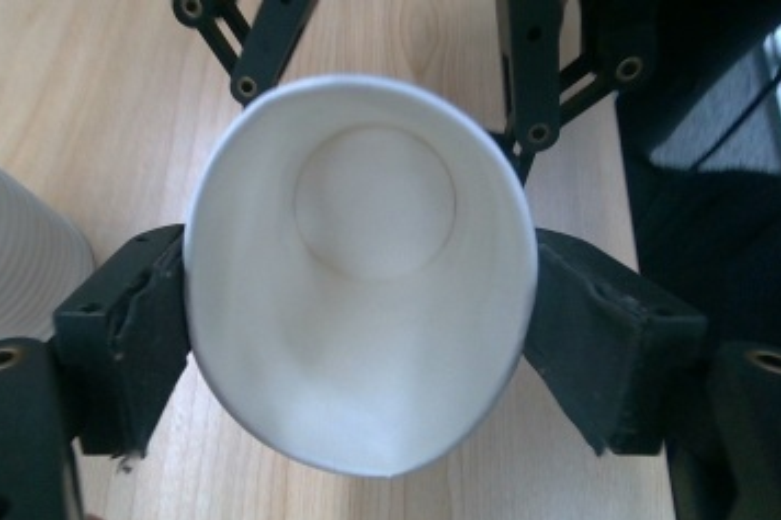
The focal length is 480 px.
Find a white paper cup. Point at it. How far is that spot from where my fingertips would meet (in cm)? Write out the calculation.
Where the fingertips would meet: at (367, 271), depth ≈ 11.2 cm
White paper cup: at (360, 253), depth ≈ 14.2 cm
Ahead = object depth - fingertip depth = 14.2 - 11.2 = 3.0 cm
Right of the fingertips ≈ 0.1 cm
Down from the fingertips ≈ -0.5 cm
Total distance = √(ahead² + right² + down²) = √(3.0² + 0.1² + (-0.5)²) = 3.0 cm
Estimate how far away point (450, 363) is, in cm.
10.4
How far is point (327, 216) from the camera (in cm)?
13.5
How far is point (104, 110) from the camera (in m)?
0.257
